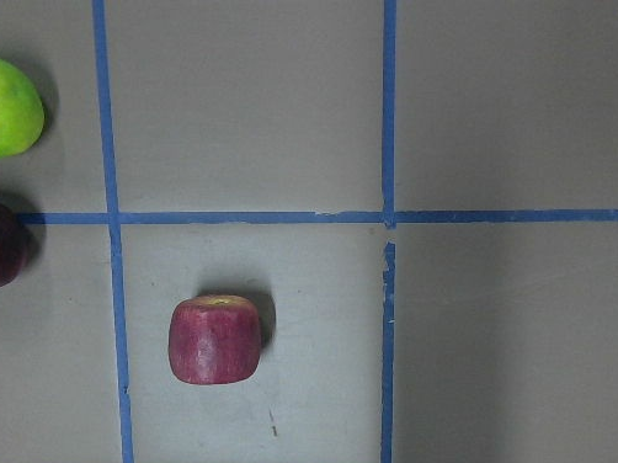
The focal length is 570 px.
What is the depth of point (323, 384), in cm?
51.3
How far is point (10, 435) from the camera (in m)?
0.536
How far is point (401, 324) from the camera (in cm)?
50.0
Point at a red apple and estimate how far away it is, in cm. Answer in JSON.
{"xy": [214, 329], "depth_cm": 43.9}
